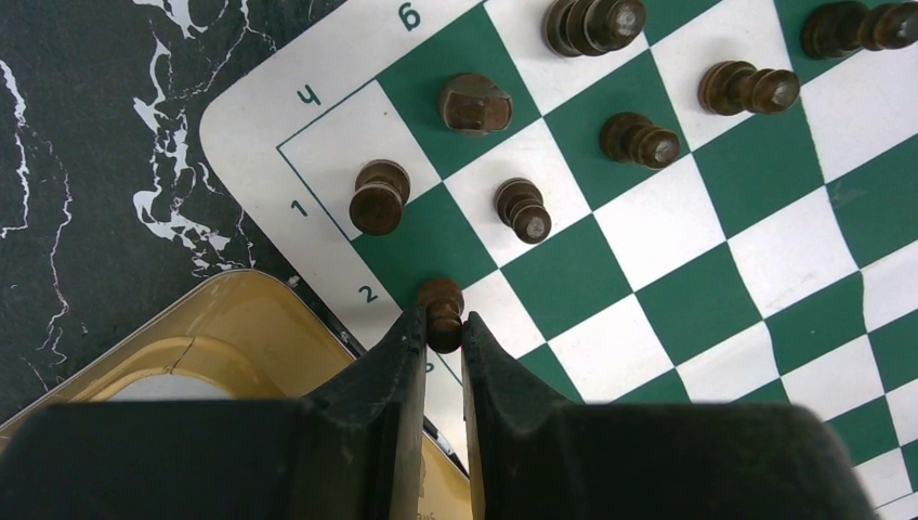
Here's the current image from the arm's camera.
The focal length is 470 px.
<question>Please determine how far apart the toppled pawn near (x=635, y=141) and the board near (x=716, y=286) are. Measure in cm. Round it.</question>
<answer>8 centimetres</answer>
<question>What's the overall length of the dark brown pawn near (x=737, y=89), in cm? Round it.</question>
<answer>3 centimetres</answer>
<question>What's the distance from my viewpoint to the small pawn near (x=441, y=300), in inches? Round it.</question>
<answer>6 inches</answer>
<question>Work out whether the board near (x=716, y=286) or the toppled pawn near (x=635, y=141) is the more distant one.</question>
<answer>the board</answer>
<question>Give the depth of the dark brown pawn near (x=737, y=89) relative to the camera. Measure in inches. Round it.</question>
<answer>5 inches</answer>
